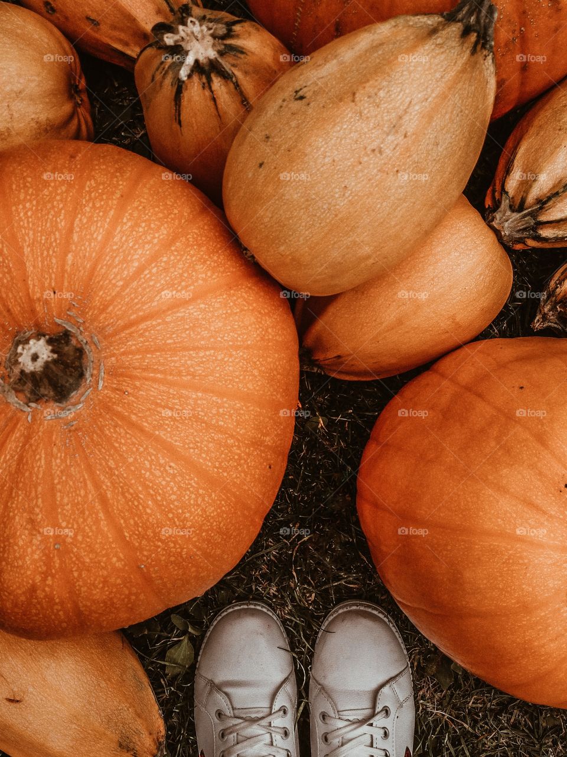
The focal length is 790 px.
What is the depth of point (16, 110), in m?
0.723
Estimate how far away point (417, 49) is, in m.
0.573
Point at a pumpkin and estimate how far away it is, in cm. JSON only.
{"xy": [412, 304], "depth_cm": 72.9}
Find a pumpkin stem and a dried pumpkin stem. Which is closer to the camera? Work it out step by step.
Pumpkin stem: pixel (45, 366), depth ≈ 58.8 cm
Dried pumpkin stem: pixel (512, 222), depth ≈ 75.3 cm
Comparison: 58.8 < 75.3
Closer: pumpkin stem
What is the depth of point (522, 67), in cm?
74.5
